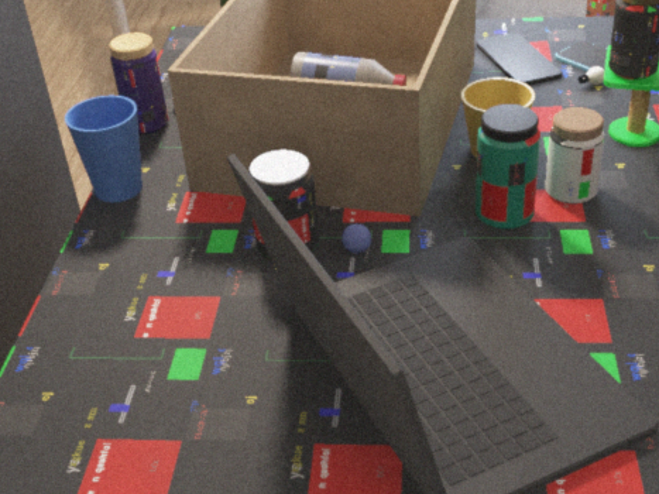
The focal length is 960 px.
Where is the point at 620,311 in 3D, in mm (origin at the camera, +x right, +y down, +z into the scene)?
(302, 67, 993)

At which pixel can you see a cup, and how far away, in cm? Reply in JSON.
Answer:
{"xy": [109, 146], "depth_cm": 115.6}

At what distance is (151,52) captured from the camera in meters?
1.29

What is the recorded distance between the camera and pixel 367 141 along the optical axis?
1.10m

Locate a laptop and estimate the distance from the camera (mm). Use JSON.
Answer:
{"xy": [459, 366], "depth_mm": 927}

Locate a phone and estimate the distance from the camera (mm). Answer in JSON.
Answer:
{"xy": [518, 58], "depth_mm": 1438}

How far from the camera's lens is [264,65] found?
4.647 feet

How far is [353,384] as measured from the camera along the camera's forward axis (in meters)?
0.89

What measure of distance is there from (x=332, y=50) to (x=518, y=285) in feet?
2.04

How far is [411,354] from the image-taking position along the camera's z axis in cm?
94.4

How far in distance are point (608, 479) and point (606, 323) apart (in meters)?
0.20

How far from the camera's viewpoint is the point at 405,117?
3.514 feet

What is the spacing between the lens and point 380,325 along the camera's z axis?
98.2 cm

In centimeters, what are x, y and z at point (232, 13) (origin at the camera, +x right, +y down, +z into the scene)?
(-12.9, -31.1, 127.3)

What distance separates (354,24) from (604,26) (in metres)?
0.41

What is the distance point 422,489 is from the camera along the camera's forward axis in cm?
81.8

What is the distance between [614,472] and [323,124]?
1.653ft

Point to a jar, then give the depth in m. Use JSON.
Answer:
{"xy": [507, 165], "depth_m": 1.057}
